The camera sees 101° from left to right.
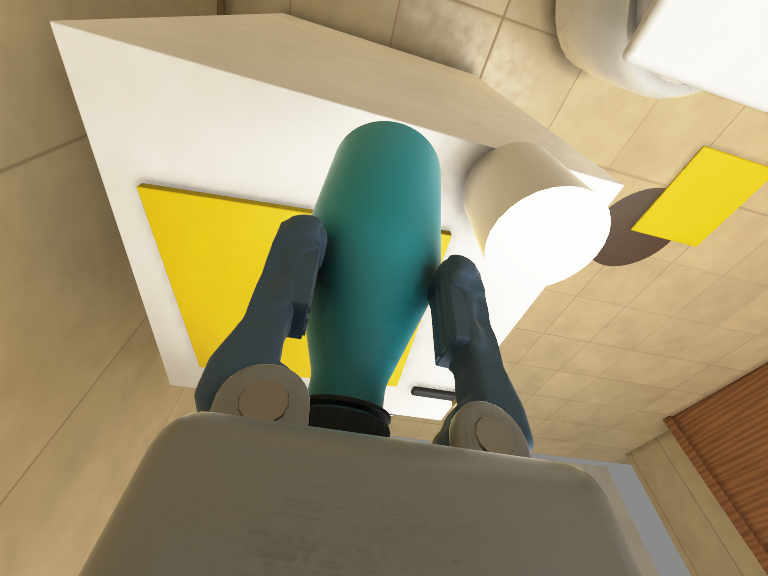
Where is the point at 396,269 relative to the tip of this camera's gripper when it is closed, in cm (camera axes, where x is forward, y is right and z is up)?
(-0.8, 0.6, -0.3)

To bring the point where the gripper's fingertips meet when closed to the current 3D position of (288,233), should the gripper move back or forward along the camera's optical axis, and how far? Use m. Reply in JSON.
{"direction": "back", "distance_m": 0.021}

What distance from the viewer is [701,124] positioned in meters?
1.110

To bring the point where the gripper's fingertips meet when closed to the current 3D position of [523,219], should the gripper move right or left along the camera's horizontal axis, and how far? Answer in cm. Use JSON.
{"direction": "right", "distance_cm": 12.3}

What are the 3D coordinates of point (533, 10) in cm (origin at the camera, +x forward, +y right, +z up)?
(91.5, 42.9, 79.7)

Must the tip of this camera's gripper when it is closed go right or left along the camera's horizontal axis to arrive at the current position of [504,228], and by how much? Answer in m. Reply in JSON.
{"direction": "right", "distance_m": 0.109}

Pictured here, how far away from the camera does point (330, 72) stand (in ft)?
1.418

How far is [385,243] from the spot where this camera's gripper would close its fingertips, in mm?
10

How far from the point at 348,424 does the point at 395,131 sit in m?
0.137

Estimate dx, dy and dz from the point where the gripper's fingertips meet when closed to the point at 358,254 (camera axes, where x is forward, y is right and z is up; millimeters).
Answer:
(-10, -8, 2)

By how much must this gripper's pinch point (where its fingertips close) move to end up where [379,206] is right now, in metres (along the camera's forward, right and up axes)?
(-0.001, 0.000, 0.021)

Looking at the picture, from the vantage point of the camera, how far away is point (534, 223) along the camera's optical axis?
0.923 ft

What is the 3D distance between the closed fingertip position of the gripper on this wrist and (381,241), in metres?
0.010

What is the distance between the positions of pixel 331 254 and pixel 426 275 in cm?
3.7

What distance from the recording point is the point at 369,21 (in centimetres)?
93.3

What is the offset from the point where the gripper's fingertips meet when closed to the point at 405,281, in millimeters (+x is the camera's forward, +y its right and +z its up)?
(-7, 9, -8)

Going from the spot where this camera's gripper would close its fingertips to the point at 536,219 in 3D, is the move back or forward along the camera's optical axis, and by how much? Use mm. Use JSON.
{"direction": "forward", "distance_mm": 156}

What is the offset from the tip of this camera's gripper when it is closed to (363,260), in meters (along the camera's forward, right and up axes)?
(-0.010, -0.006, 0.000)

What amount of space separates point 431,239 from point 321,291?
49 mm

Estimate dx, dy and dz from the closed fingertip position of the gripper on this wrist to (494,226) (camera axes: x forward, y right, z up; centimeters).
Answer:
(16.1, 10.0, 4.5)
